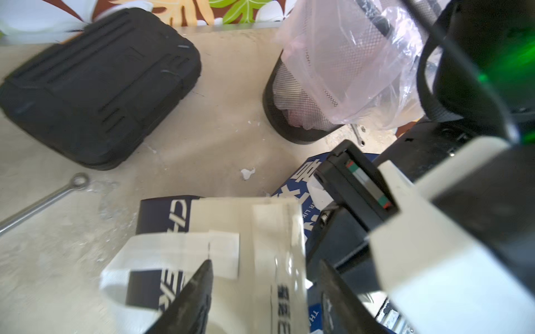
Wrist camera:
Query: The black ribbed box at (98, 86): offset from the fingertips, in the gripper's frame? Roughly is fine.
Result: 22 centimetres left, 6 centimetres up and 21 centimetres forward
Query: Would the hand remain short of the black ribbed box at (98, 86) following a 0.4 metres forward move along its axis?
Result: no
